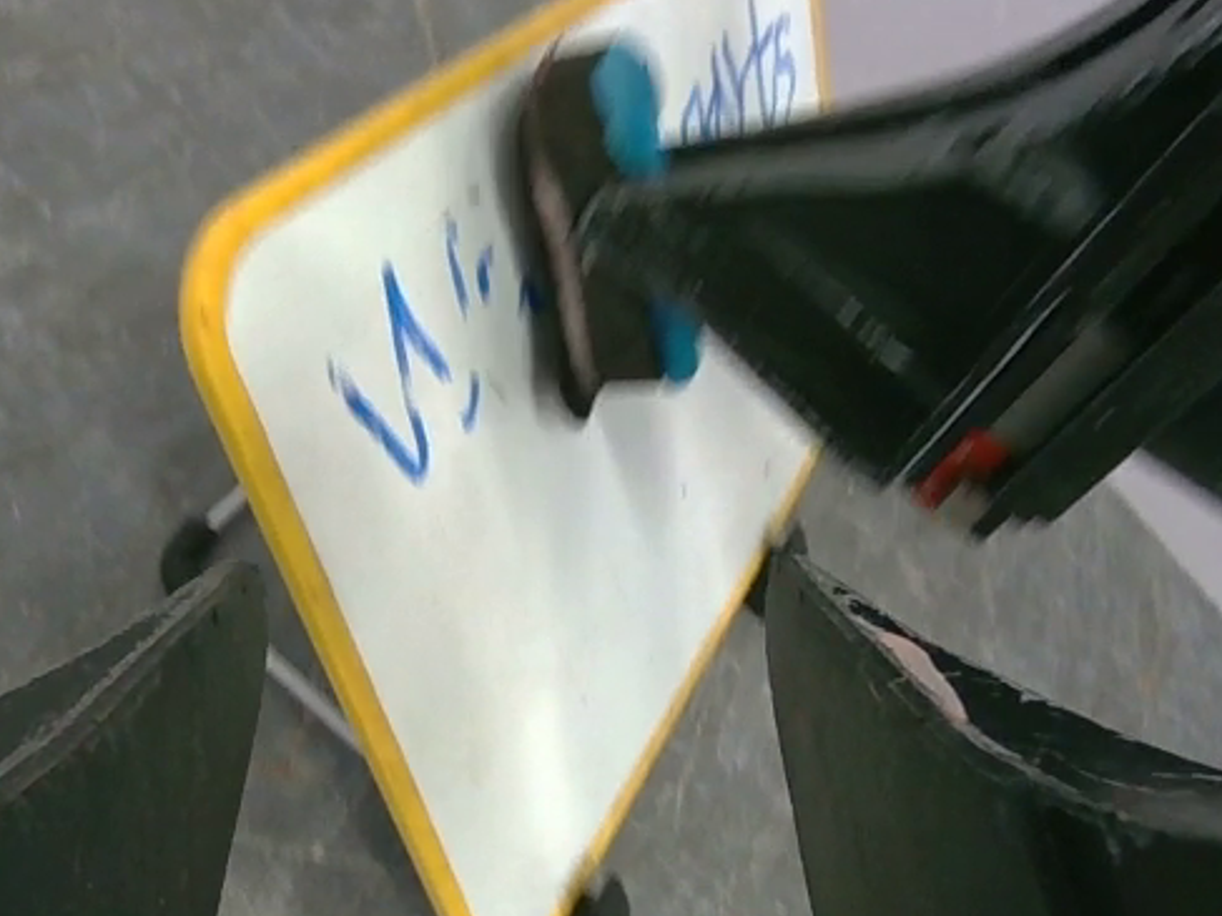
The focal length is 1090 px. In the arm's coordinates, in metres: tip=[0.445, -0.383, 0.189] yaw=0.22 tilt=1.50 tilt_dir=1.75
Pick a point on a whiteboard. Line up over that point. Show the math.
Whiteboard: at (550, 623)
Where the gripper would land: (217, 871)
Offset right in the image ≈ 0.057 m
Offset up in the image ≈ 0.048 m
Image right, in the arm's axes = (cos(yaw), sin(yaw)) = (cos(0.22), sin(0.22)) = (0.976, 0.218)
Image up, in the arm's axes = (-sin(yaw), cos(yaw)) = (-0.218, 0.976)
Move = offset right * image right + offset up * image up = 0.057 * (0.976, 0.218) + 0.048 * (-0.218, 0.976) = (0.045, 0.059) m
Target = tip + move = (0.445, -0.383) + (0.045, 0.059) = (0.490, -0.324) m
Distance to move = sqrt(0.045^2 + 0.059^2) = 0.074 m
Lined up to begin with (within 0.02 m)? 0.074 >= 0.02, so no
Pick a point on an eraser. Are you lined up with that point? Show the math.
Eraser: at (613, 121)
Where the gripper would land: (217, 871)
Offset right in the image ≈ 0.019 m
Offset up in the image ≈ 0.102 m
Image right, in the arm's axes = (cos(yaw), sin(yaw)) = (cos(0.22), sin(0.22)) = (0.976, 0.218)
Image up, in the arm's axes = (-sin(yaw), cos(yaw)) = (-0.218, 0.976)
Move = offset right * image right + offset up * image up = 0.019 * (0.976, 0.218) + 0.102 * (-0.218, 0.976) = (-0.004, 0.104) m
Target = tip + move = (0.445, -0.383) + (-0.004, 0.104) = (0.441, -0.279) m
Distance to move = sqrt((-0.004)^2 + 0.104^2) = 0.104 m
Lined up (within 0.02 m)? 0.104 >= 0.02, so no
